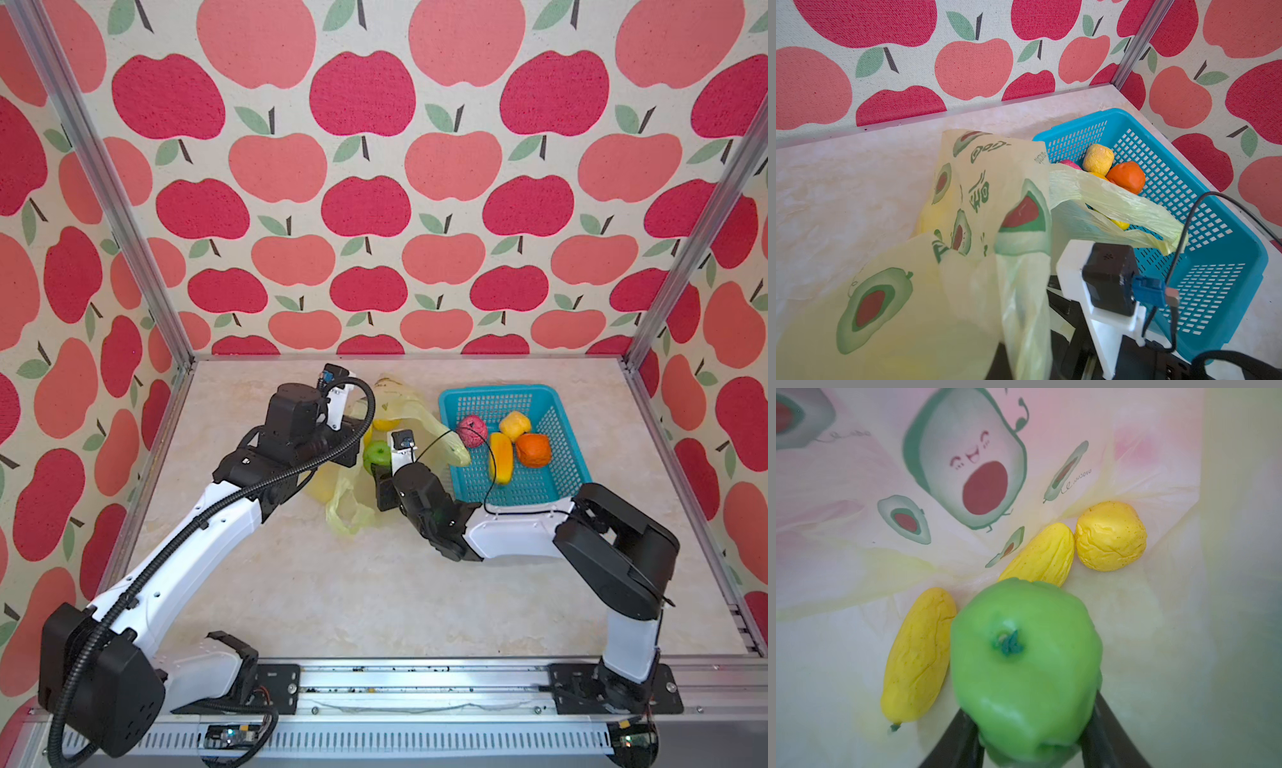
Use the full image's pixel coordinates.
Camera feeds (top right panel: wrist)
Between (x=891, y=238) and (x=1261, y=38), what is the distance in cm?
83.6

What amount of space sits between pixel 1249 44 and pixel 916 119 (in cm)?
77.5

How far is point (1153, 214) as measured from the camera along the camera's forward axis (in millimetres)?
203

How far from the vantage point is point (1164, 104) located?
0.684 meters

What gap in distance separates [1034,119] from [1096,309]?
18.75 inches

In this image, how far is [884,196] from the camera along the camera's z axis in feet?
1.164

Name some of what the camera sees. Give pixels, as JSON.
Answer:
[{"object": "thin yellow-green plastic bag", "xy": [986, 197]}]

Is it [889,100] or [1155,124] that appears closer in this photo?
[889,100]

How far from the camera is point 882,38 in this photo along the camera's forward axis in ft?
1.155

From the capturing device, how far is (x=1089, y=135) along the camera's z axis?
1.491 feet

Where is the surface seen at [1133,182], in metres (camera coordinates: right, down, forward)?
(0.206, -0.014, 0.428)

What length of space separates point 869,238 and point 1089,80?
28.58 inches

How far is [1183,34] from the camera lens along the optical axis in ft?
1.933

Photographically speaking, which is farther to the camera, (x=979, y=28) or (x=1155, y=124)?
(x=1155, y=124)

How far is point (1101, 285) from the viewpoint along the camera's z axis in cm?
12.5

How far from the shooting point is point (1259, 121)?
1.710 ft

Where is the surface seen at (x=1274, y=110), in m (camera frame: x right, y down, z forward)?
(0.557, -0.169, 0.496)

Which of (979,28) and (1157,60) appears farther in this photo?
(1157,60)
